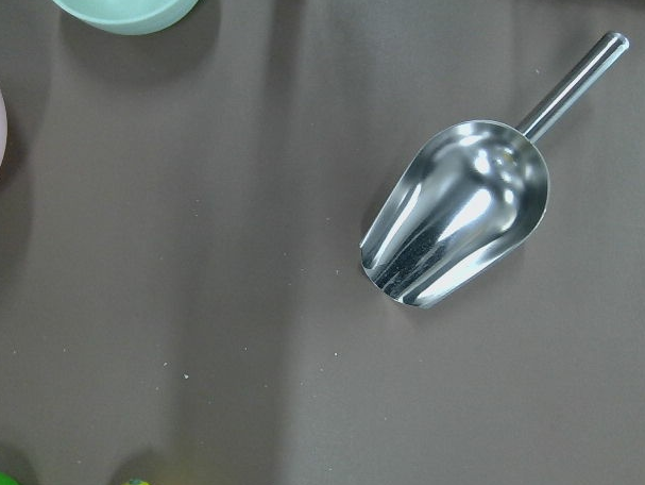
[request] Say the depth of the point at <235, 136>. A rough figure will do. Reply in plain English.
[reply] The point at <235, 136> sits 16 inches from the camera.
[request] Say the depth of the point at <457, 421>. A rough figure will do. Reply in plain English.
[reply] The point at <457, 421> sits 15 inches from the camera.
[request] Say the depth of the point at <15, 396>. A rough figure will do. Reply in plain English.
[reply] The point at <15, 396> sits 15 inches from the camera.
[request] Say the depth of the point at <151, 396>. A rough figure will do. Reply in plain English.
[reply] The point at <151, 396> sits 15 inches from the camera.
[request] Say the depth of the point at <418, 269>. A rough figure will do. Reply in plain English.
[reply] The point at <418, 269> sits 14 inches from the camera.
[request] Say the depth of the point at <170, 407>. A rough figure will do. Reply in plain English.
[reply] The point at <170, 407> sits 15 inches from the camera.
